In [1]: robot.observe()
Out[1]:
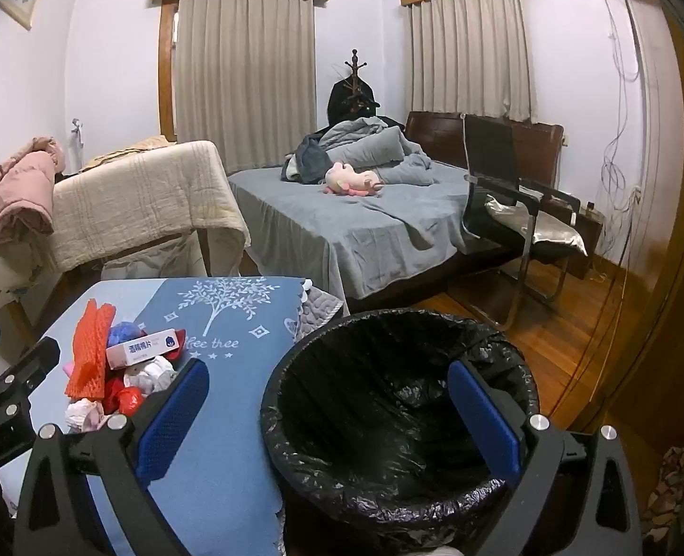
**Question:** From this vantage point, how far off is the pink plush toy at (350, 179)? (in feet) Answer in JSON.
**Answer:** {"answer_ft": 4.4}

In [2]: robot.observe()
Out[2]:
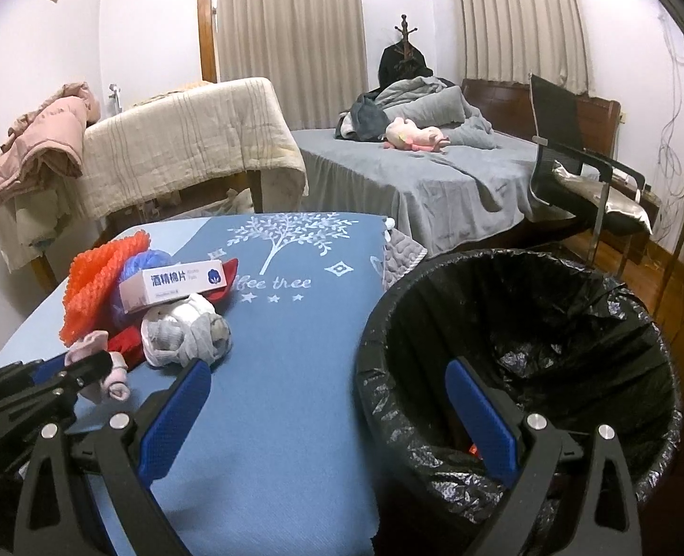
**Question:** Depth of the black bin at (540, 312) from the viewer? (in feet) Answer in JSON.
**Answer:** {"answer_ft": 1.1}

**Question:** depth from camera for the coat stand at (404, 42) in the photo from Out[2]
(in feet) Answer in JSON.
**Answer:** {"answer_ft": 7.4}

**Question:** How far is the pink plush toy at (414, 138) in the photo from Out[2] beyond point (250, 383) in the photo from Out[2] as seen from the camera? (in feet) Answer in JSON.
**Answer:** {"answer_ft": 3.0}

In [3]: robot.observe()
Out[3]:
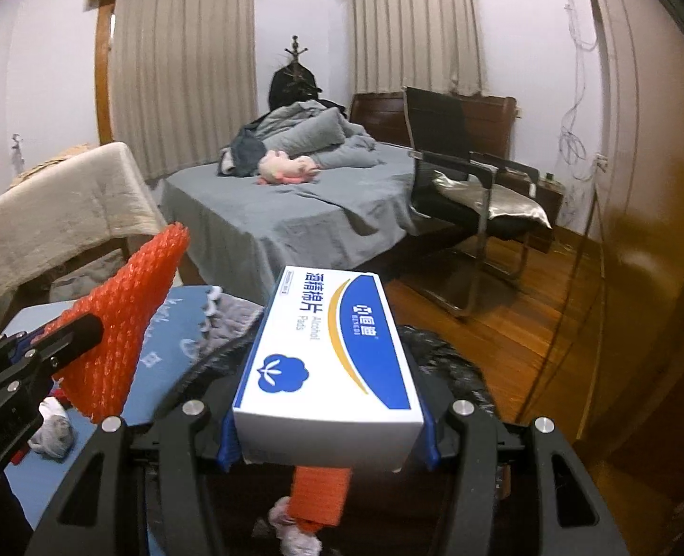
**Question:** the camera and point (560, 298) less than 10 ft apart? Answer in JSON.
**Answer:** {"answer": true}

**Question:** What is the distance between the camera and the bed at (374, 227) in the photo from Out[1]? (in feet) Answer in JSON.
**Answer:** {"answer_ft": 3.5}

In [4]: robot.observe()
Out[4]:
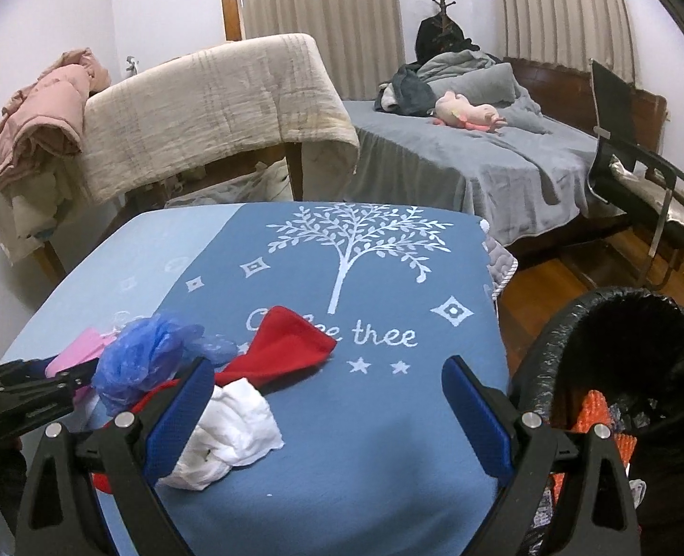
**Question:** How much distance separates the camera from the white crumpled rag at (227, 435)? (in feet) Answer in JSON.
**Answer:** {"answer_ft": 0.4}

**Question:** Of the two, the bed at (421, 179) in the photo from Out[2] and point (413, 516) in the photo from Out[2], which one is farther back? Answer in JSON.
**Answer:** {"answer": "bed at (421, 179) in the photo from Out[2]"}

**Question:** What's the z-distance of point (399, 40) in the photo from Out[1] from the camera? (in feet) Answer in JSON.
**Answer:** {"answer_ft": 8.2}

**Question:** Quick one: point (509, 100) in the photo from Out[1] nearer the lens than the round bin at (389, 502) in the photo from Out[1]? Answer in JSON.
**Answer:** {"answer": false}

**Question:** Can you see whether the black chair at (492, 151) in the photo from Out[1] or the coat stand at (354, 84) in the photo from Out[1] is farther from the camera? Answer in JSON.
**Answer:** {"answer": "coat stand"}

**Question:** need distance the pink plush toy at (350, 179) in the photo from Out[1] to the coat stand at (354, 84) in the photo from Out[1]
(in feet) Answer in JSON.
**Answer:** {"answer_ft": 6.9}

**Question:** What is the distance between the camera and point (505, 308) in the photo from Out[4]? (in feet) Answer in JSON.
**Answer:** {"answer_ft": 2.8}

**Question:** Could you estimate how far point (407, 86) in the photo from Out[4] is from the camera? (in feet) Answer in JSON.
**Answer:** {"answer_ft": 4.4}

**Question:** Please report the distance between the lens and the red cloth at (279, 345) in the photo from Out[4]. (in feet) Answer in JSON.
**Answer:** {"answer_ft": 0.6}

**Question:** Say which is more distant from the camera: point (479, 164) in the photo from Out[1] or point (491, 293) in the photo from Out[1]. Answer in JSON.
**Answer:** {"answer": "point (491, 293) in the photo from Out[1]"}

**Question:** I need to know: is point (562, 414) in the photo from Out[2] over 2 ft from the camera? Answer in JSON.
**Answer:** {"answer": false}

